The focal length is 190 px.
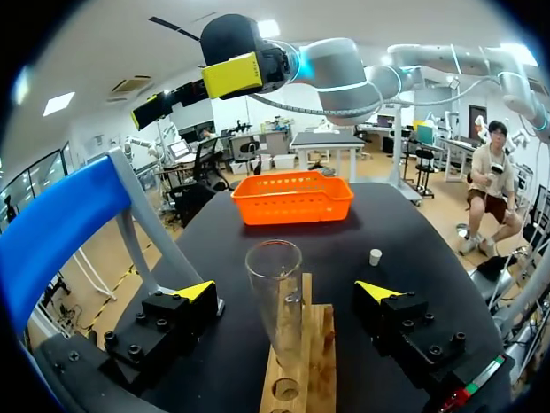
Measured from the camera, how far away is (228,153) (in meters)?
4.795

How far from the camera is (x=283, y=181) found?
0.554 metres

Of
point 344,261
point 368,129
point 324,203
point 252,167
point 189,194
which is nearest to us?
point 344,261

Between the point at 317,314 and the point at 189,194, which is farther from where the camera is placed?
the point at 189,194

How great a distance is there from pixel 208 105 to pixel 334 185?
567.7 centimetres

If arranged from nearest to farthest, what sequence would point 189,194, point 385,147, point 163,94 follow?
point 163,94, point 189,194, point 385,147

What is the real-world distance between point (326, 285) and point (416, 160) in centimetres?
499.7

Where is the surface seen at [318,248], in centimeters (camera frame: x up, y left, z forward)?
(-8.6, -8.9, 37.1)

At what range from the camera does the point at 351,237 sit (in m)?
0.387

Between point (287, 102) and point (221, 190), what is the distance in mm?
3851

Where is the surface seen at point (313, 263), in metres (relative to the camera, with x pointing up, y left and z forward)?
(-0.107, -0.072, 0.334)

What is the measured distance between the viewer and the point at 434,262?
0.858 ft

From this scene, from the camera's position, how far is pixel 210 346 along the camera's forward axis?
203 millimetres

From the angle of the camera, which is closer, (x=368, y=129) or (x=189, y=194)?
(x=189, y=194)

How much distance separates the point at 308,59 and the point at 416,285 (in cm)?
43.6

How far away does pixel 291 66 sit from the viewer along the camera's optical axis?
10.03 inches

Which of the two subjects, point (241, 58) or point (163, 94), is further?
point (163, 94)

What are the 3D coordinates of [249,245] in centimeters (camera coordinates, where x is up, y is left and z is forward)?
(-8.7, 5.7, 41.0)

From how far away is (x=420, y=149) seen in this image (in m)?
1.994

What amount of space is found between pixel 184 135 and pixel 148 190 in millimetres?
2230

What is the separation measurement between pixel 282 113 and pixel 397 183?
3.594 meters

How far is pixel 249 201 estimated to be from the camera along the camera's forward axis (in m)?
0.438

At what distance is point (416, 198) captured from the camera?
1786mm
